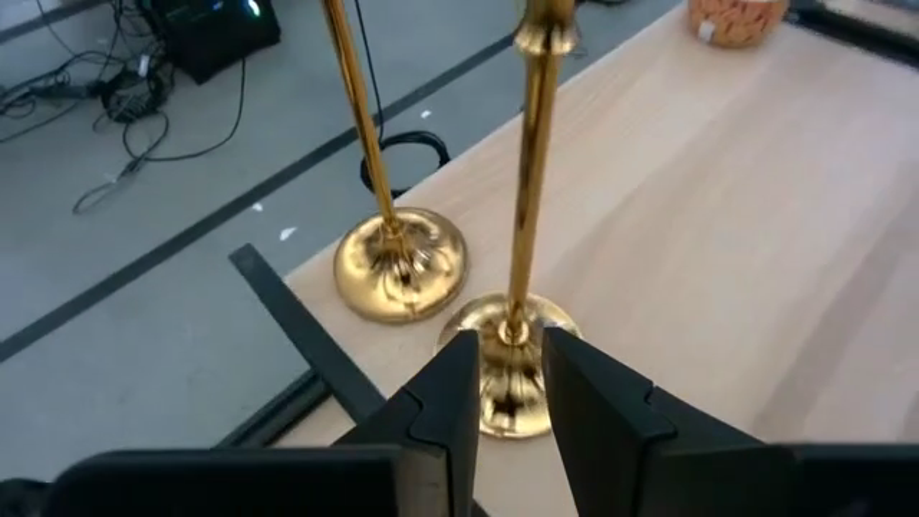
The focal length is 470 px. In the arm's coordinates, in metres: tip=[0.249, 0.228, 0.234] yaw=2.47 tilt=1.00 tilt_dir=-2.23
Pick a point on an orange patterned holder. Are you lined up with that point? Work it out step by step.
Orange patterned holder: pixel (728, 22)
Spot straight below the gripper: (494, 452)
Gap right in the image ~ 0.167 m
Gap up in the image ~ 0.268 m
Image right, in the arm's axes = (cos(yaw), sin(yaw)) = (cos(2.47), sin(2.47)) = (-0.783, 0.622)
Image up, in the arm's axes = (-sin(yaw), cos(yaw)) = (-0.622, -0.783)
Move = gap right * image right + gap up * image up = 0.167 * (-0.783, 0.622) + 0.268 * (-0.622, -0.783) = (-0.297, -0.106) m
New position = tip + move = (0.249, 0.228) + (-0.297, -0.106) = (-0.048, 0.122) m
Length of the move = sqrt((-0.297)**2 + (-0.106)**2) = 0.315 m
Lined up (within 0.02 m)? 0.315 >= 0.02, so no
